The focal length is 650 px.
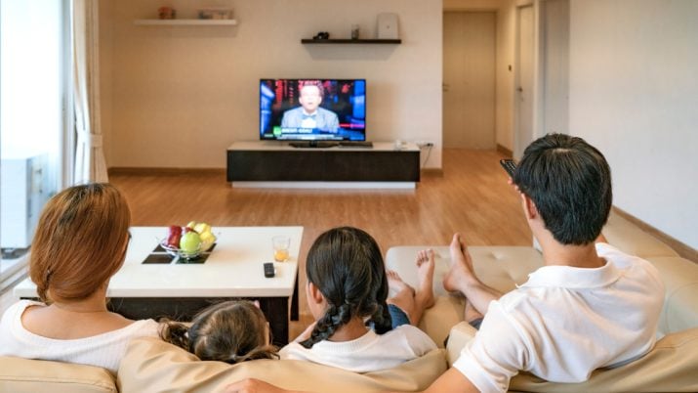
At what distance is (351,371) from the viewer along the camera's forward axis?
1.24 m

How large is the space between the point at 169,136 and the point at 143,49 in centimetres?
107

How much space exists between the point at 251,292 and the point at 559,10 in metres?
6.70

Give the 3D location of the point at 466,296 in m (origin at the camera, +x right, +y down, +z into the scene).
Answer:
(0.41, 0.35, 2.29)

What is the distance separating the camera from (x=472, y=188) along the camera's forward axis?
7250 mm

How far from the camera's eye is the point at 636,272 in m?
1.31

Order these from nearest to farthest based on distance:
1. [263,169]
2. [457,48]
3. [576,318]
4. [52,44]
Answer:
[576,318], [52,44], [263,169], [457,48]

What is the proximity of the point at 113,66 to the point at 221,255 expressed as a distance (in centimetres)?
570

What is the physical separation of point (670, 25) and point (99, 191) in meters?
4.65

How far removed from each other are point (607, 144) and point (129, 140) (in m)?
5.46

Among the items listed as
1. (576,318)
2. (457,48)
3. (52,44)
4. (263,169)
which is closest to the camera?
(576,318)

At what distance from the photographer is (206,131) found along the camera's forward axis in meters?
7.93

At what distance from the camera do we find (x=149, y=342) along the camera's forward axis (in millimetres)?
1197

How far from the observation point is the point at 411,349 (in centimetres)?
134

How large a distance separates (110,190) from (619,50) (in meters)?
5.37

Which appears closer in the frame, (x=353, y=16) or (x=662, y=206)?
(x=662, y=206)

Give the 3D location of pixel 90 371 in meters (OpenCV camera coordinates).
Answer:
(-0.46, 0.31, 1.16)

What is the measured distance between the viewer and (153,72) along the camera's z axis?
7.81 meters

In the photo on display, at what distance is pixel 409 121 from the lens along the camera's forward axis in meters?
7.86

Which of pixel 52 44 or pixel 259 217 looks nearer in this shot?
pixel 52 44

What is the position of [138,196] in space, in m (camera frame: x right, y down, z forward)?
(-2.17, 0.01, 6.66)

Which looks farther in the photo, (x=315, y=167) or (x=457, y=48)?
(x=457, y=48)

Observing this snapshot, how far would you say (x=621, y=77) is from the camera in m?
5.68
